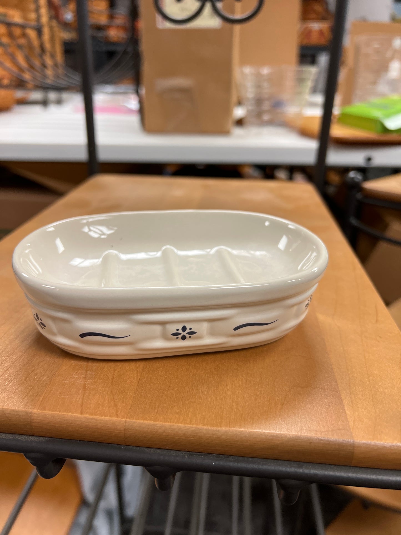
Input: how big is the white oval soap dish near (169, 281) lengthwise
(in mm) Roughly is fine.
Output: about 136 mm
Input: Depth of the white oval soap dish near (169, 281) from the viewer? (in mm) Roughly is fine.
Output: about 296 mm
